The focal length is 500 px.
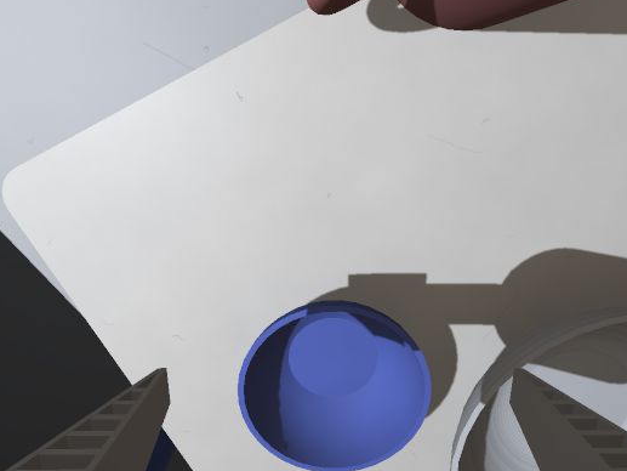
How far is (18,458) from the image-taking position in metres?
1.293

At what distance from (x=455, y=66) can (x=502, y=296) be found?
0.401ft

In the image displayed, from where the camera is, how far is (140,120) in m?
0.242

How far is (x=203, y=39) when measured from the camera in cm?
23.1

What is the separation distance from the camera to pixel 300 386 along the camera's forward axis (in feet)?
0.912

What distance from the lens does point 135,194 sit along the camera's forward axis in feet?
0.829

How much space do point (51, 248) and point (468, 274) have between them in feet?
0.717

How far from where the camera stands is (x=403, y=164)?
245 millimetres

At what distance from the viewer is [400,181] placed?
0.248m

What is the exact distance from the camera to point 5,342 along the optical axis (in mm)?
1196

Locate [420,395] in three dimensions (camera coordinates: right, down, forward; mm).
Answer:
(53, 80, 247)

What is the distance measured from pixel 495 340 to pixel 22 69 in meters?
0.275

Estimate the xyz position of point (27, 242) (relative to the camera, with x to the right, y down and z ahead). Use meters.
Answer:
(-0.148, 0.003, 0.262)
